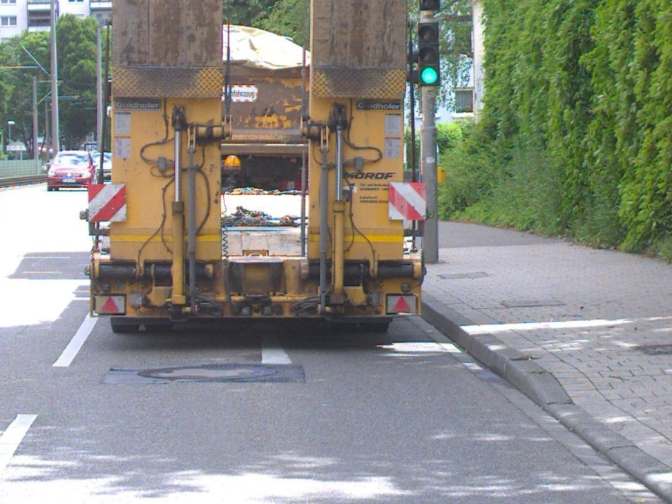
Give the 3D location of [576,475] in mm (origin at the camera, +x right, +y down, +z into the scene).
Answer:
(1174, 1085, 11601)

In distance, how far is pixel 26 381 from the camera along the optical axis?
52.2 ft

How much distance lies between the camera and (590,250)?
31.4 m

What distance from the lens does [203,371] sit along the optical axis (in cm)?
1674

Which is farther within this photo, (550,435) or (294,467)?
(550,435)

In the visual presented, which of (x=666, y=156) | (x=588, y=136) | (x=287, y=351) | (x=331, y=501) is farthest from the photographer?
(x=588, y=136)

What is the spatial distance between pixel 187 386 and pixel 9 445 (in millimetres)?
3104

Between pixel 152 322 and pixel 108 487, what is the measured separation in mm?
6598

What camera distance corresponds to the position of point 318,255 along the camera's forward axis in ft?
58.5

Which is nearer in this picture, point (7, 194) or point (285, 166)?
point (285, 166)

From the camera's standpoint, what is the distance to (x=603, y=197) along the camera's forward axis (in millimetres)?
33728

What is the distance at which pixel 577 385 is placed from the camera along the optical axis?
1471 centimetres

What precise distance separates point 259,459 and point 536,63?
102ft

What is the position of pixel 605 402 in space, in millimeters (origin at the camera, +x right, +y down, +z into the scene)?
(1622, 898, 14285)

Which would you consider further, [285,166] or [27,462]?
[285,166]

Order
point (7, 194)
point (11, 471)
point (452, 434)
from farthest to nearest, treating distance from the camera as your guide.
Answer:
point (7, 194), point (452, 434), point (11, 471)

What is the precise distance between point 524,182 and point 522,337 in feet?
75.1

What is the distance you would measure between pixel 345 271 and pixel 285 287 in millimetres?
534

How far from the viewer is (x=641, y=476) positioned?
38.1 ft

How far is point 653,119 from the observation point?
29473mm

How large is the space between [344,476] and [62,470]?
1381 millimetres

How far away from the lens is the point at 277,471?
11.6m

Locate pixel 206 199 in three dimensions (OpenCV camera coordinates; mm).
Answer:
(-952, -383, 17409)
